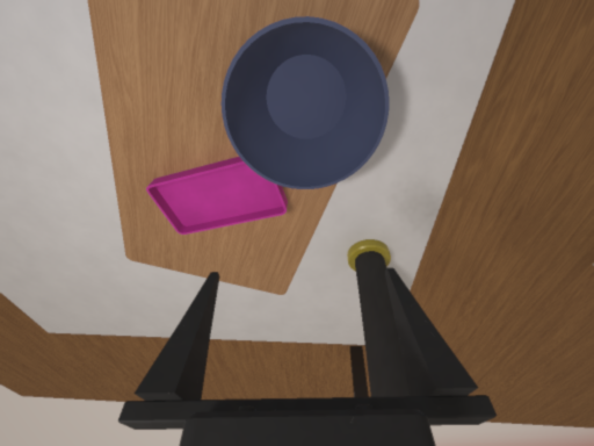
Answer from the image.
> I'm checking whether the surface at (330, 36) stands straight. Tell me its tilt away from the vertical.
~25°
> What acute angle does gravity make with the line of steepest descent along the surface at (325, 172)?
~22°
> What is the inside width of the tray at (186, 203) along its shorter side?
~111 mm
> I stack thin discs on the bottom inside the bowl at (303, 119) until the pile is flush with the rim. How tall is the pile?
~78 mm
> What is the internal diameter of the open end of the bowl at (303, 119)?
~192 mm
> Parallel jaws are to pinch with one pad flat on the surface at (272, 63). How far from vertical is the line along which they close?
~56°
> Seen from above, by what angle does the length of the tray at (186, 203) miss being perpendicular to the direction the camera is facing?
~17°
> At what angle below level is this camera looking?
~50°
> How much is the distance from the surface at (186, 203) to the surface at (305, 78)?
~318 mm
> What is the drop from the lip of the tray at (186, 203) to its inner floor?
~21 mm
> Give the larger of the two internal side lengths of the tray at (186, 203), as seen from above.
~224 mm
